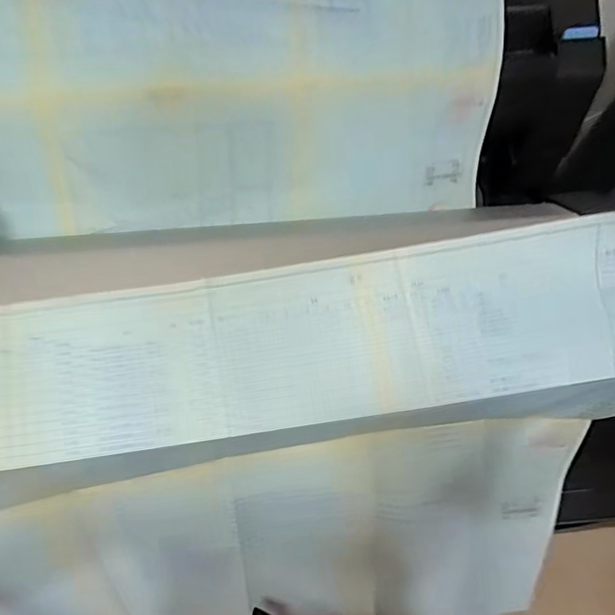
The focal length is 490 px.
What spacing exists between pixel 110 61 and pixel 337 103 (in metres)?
0.323

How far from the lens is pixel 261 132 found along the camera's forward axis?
2.573ft

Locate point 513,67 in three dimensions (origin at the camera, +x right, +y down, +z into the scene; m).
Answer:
(0.309, -0.359, 0.917)

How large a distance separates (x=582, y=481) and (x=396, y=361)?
491 millimetres

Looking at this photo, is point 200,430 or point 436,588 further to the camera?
point 436,588

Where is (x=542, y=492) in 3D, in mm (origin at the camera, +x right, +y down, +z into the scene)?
(290, 237, 639)

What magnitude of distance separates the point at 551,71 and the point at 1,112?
31.72 inches

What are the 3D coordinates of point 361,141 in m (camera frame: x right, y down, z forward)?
(0.071, -0.239, 0.825)

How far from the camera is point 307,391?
42.6 cm

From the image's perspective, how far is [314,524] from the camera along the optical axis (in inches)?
23.40

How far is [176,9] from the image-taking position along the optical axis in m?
0.729

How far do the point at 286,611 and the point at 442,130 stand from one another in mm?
739

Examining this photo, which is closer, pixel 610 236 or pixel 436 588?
pixel 610 236

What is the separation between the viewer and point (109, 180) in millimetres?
748

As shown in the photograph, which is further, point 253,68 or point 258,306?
point 253,68

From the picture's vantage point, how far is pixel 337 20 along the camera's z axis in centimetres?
77.0

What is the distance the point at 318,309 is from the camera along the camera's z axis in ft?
1.476

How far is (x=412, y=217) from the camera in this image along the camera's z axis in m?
0.872

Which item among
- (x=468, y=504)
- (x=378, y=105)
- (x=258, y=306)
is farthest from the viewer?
(x=378, y=105)

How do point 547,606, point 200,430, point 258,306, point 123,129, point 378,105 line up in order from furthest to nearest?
1. point 547,606
2. point 378,105
3. point 123,129
4. point 258,306
5. point 200,430

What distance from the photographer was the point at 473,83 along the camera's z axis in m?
0.817

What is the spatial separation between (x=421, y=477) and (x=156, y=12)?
0.698 metres

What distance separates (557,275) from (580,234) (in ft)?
0.124
